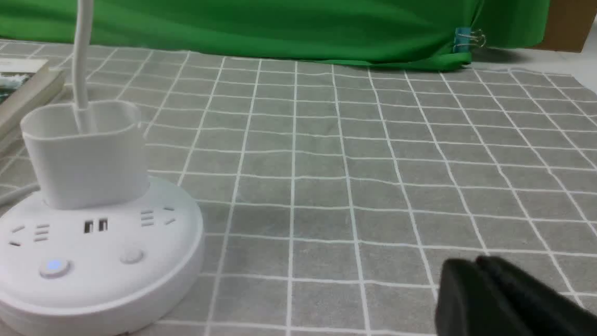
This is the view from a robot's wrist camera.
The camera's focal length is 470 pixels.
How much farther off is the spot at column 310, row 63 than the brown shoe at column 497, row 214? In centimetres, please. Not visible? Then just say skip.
skip
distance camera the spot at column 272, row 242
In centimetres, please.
34.4
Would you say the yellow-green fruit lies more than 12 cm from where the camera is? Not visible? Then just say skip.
skip
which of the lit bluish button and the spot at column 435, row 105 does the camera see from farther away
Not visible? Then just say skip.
spot at column 435, row 105
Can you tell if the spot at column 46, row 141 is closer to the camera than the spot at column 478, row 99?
yes
